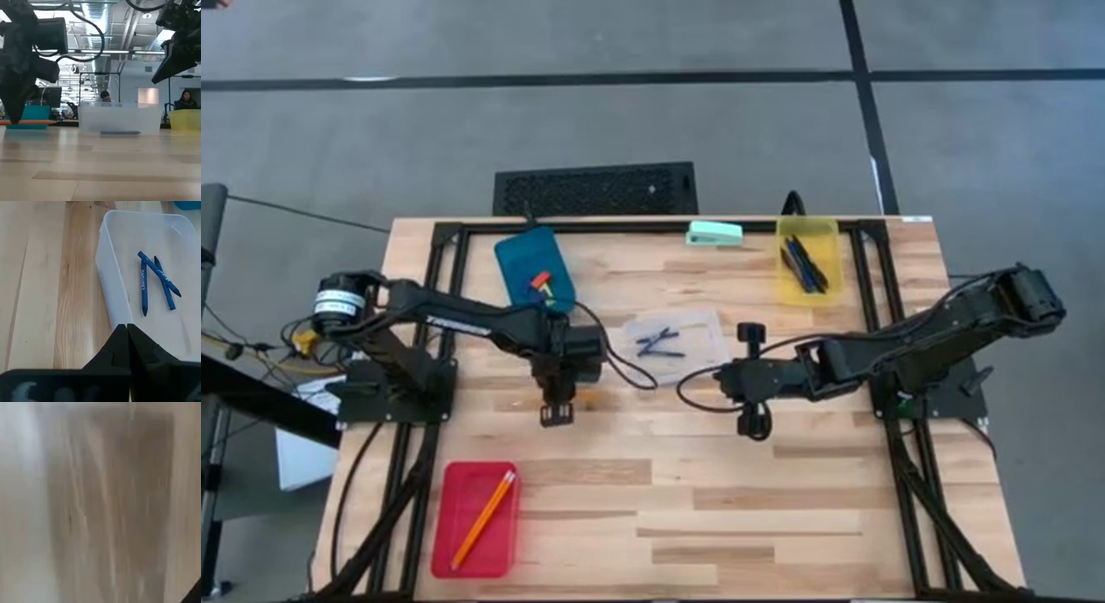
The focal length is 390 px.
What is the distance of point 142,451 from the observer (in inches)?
4.59

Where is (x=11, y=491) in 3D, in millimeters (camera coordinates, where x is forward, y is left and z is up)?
(123, 25, 3)

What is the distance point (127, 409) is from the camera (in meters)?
0.114

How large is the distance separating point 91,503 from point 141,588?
0.105ft

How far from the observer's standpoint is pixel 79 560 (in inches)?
4.97

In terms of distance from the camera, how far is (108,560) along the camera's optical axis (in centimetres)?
12.5

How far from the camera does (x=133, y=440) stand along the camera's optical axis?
0.116 meters

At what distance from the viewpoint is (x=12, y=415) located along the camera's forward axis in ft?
0.386

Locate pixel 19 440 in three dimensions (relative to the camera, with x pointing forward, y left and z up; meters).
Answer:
(0.119, 0.022, 0.017)

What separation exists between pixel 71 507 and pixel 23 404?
3.2 cm

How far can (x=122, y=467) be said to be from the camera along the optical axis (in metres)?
0.118

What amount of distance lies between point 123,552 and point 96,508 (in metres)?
0.016

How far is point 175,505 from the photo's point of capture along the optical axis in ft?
0.392

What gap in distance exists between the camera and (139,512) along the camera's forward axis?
0.397ft

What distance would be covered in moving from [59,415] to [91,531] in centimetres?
3.5

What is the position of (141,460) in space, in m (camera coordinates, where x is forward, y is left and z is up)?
(0.117, -0.012, 0.013)

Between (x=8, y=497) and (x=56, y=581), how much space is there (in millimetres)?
30
